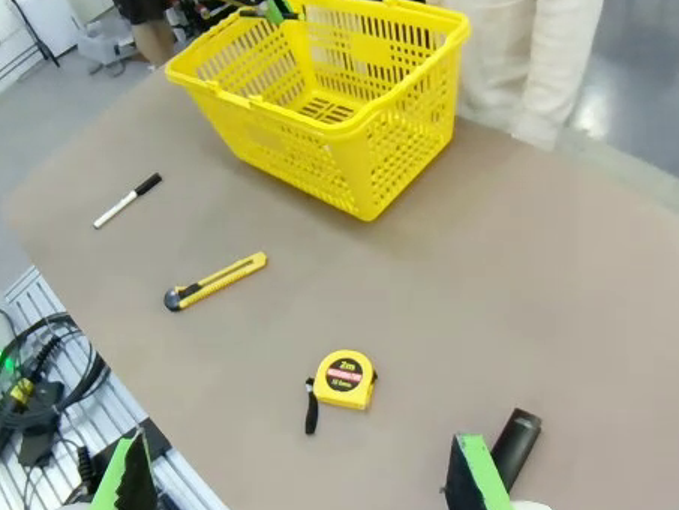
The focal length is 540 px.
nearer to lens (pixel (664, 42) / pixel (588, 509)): pixel (588, 509)
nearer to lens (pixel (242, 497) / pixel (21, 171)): pixel (242, 497)
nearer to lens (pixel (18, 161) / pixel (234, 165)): pixel (234, 165)
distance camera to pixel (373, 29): 28 in
